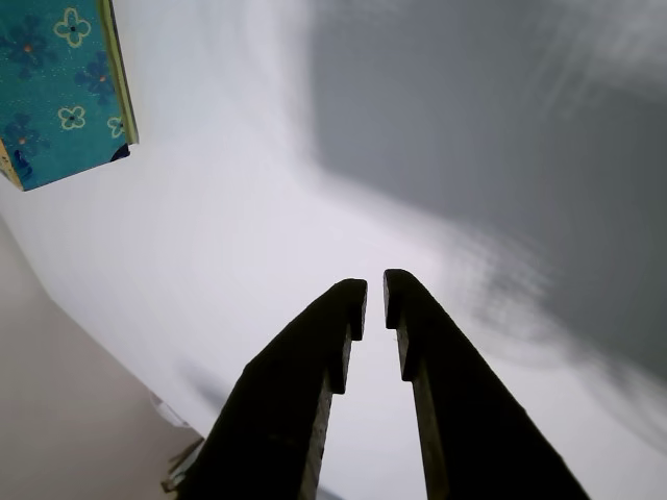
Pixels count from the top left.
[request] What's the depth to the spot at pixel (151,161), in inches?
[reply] The camera is separated from the spot at pixel (151,161) by 9.4 in.
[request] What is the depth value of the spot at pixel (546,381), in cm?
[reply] Looking through the camera, the spot at pixel (546,381) is about 16.5 cm away.
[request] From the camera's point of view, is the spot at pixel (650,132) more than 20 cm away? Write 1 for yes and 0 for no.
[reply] 0
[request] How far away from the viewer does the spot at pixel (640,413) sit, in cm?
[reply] Along the camera's viewing axis, the spot at pixel (640,413) is 14.8 cm out.
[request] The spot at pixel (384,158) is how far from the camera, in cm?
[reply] From the lens, the spot at pixel (384,158) is about 16.4 cm away.
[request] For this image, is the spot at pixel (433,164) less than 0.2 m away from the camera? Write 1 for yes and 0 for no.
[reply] 1
